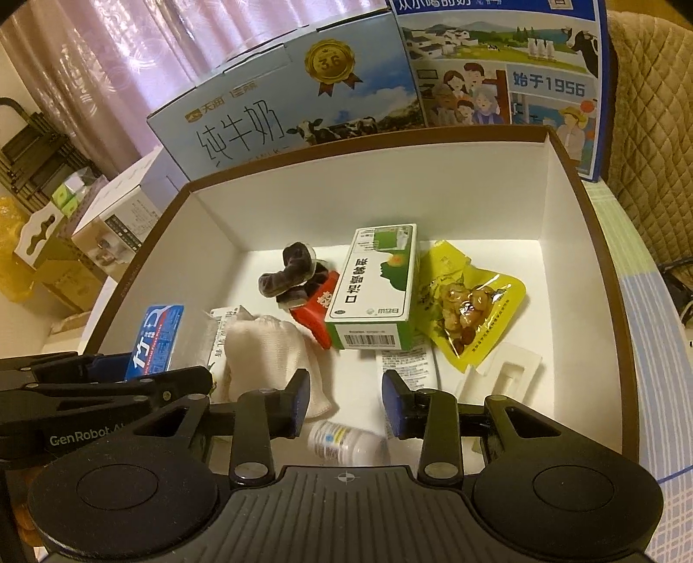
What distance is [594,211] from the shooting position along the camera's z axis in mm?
126

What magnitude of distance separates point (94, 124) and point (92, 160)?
251 mm

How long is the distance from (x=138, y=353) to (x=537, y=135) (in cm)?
30.5

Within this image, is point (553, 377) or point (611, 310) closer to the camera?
point (611, 310)

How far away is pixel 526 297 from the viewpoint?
0.231 m

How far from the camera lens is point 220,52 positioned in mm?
906

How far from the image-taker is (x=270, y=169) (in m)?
0.263

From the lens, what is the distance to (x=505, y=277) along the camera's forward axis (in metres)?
0.222

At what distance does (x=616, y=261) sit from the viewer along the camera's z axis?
21.5cm

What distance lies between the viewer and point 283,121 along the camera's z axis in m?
0.290

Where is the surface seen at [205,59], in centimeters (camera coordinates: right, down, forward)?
(-54.3, -93.3, 91.2)

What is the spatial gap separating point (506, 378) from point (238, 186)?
0.917 feet

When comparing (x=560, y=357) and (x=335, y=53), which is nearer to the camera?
(x=560, y=357)

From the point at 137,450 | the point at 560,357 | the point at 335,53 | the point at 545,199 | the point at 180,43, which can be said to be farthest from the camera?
the point at 180,43

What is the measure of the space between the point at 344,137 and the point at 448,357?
242 millimetres

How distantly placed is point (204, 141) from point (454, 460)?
35.9 cm

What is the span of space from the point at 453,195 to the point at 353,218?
0.095 m

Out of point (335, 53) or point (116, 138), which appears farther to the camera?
point (116, 138)

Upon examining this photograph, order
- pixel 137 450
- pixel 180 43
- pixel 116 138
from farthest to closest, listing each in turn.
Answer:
1. pixel 116 138
2. pixel 180 43
3. pixel 137 450

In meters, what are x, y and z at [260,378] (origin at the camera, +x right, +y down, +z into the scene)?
(-0.063, 0.058, 0.229)

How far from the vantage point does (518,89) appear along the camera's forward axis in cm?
24.3

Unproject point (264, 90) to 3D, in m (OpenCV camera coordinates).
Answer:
(-0.079, -0.203, 0.260)

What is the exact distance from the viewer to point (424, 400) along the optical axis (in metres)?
0.097
